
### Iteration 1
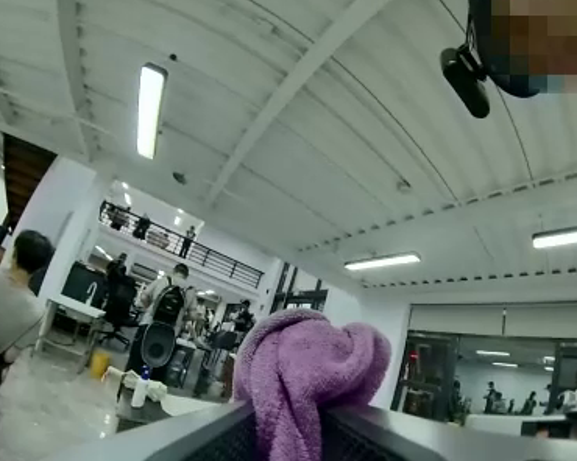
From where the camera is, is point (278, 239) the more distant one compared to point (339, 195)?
Yes.


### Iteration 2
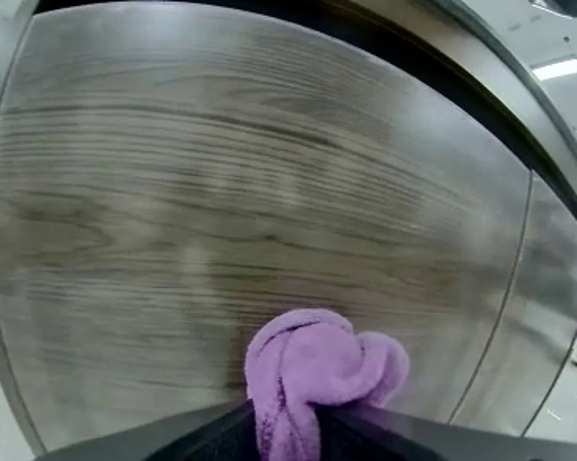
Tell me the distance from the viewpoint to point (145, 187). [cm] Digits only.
10

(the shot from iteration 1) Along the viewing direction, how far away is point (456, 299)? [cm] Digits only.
345

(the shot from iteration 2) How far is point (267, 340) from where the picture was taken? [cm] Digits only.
9


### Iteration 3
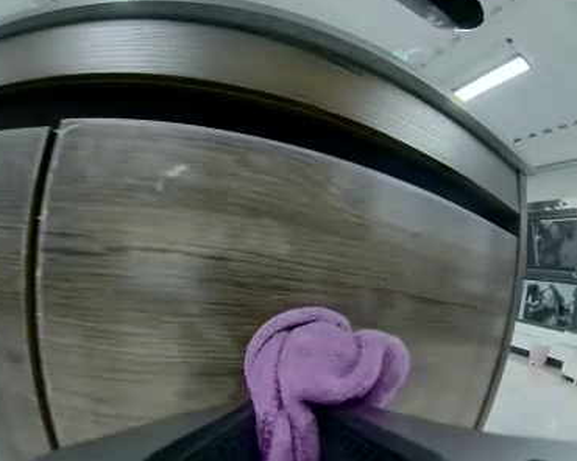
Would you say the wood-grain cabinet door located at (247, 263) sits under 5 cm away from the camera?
No.


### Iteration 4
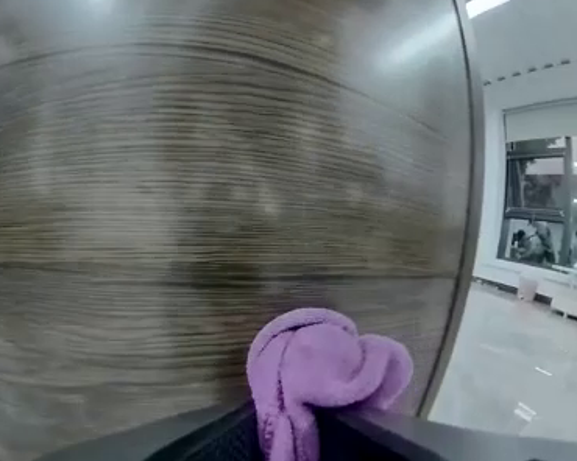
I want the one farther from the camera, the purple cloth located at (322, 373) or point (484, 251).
point (484, 251)

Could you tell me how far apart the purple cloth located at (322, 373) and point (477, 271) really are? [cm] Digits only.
380

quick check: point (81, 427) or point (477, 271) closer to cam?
point (81, 427)

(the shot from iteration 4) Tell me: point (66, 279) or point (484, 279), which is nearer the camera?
point (66, 279)


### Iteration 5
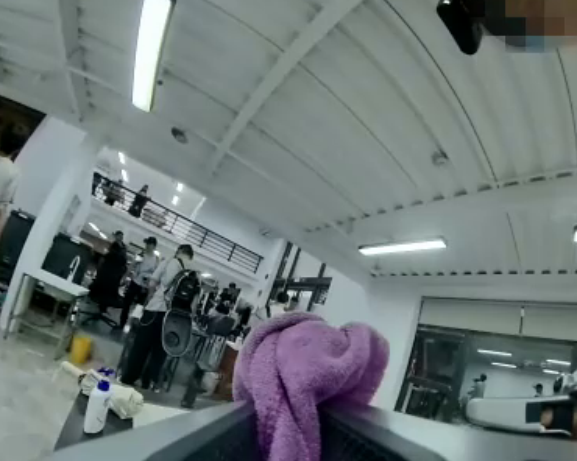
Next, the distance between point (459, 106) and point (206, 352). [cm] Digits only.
406

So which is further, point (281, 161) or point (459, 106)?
point (281, 161)

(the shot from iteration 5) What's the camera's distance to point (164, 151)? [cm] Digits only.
297

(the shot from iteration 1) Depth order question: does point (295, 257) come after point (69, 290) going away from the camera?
Yes.

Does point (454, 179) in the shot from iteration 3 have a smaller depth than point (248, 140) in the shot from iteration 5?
Yes.

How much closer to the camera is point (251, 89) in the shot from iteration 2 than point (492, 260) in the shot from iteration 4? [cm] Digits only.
258

